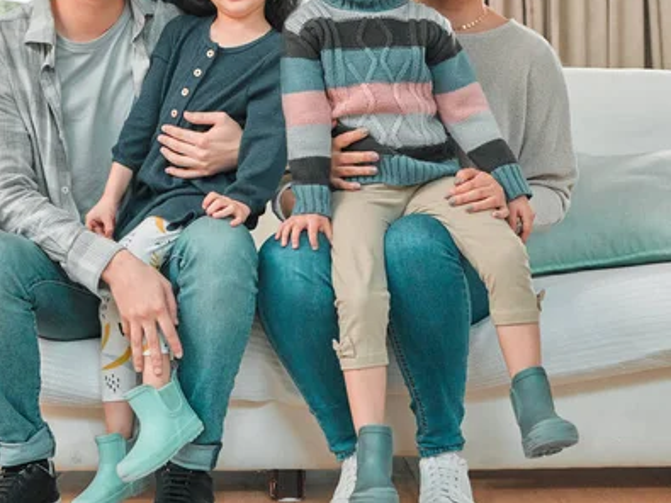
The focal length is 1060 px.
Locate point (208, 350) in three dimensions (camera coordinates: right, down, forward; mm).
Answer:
(-187, 146, 1557)

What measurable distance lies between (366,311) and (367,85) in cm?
39

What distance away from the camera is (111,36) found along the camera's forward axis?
187cm

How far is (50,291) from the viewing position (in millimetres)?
1627

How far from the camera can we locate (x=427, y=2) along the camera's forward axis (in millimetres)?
2020

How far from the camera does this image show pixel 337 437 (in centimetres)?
167

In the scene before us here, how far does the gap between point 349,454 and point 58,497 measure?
1.50 feet

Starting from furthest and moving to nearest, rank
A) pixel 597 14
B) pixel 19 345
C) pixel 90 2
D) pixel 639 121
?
pixel 597 14, pixel 639 121, pixel 90 2, pixel 19 345

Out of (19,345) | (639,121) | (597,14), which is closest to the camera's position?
(19,345)

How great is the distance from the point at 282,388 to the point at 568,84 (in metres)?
1.06

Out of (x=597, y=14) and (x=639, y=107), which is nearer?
(x=639, y=107)

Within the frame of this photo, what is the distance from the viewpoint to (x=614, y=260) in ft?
6.53

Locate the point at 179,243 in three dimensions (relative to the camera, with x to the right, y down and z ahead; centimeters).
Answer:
(-24, -1, 161)

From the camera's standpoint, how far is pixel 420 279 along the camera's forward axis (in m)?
1.59

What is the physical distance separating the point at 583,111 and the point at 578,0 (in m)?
1.74

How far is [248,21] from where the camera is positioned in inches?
72.1

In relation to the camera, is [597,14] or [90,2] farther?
[597,14]

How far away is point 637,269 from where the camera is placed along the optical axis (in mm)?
1932

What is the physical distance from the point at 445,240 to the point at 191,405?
1.50 ft

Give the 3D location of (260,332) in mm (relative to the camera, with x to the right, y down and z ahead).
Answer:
(-123, 133, 1747)

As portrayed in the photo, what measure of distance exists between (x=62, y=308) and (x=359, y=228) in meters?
0.49

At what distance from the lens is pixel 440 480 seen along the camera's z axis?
162 centimetres
